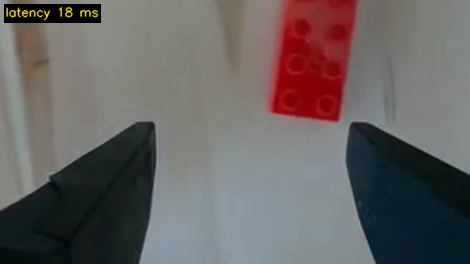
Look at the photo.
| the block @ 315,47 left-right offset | right 0.034 metres |
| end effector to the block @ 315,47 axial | 0.106 metres |
